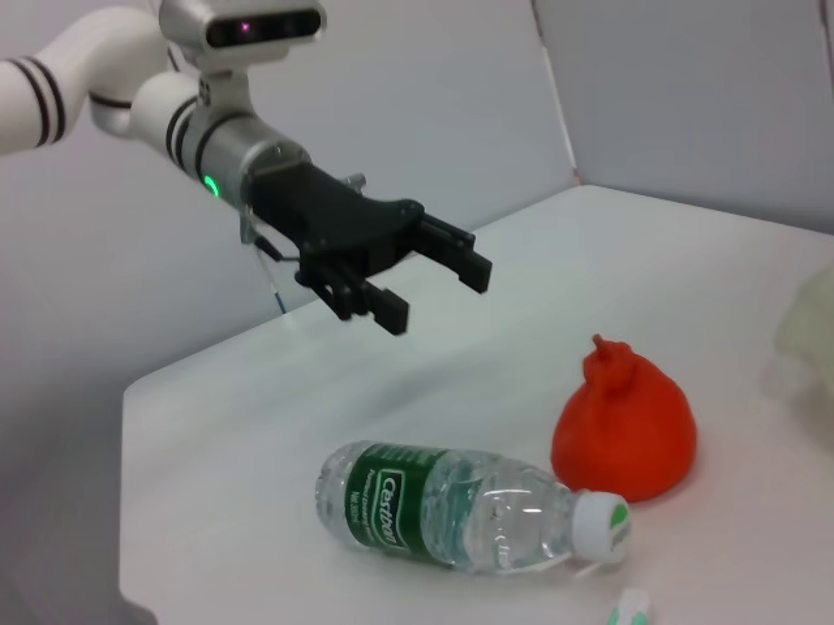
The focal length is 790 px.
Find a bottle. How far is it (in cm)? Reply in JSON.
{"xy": [467, 511], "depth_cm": 39.8}
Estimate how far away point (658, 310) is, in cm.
62.8
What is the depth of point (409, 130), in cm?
92.1
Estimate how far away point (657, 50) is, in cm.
76.3
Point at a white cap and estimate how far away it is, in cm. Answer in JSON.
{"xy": [601, 526], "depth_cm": 36.5}
